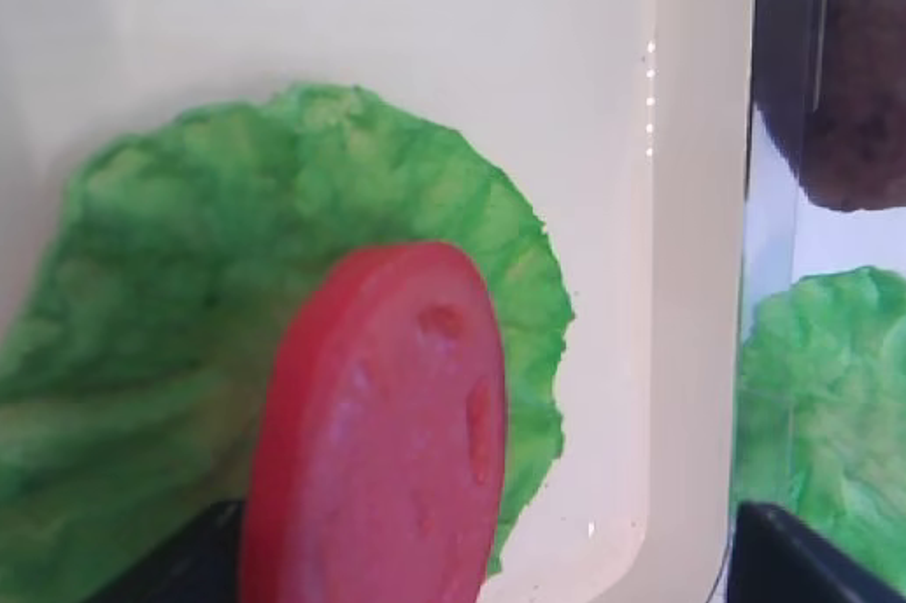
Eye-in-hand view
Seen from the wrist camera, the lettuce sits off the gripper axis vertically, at 18 millimeters up.
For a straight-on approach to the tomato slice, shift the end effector 17 millimeters left and 9 millimeters up.
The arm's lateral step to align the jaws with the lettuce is 53 millimeters left.
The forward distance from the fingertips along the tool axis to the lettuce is 23 millimeters.
